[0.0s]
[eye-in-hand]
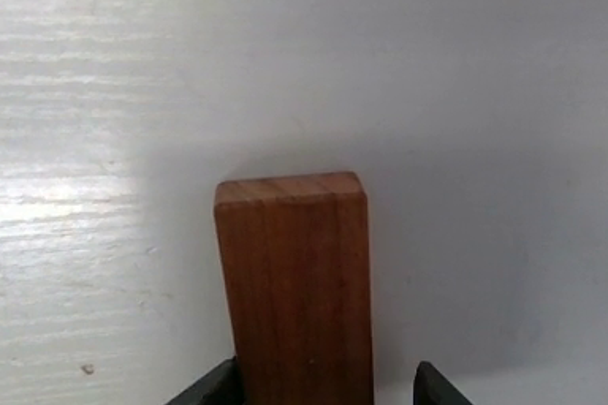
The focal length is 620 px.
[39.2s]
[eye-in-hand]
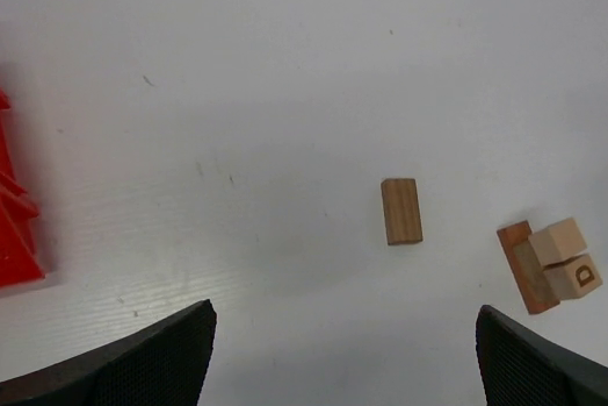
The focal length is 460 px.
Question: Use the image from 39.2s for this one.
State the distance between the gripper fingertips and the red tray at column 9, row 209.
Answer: 28.1 cm

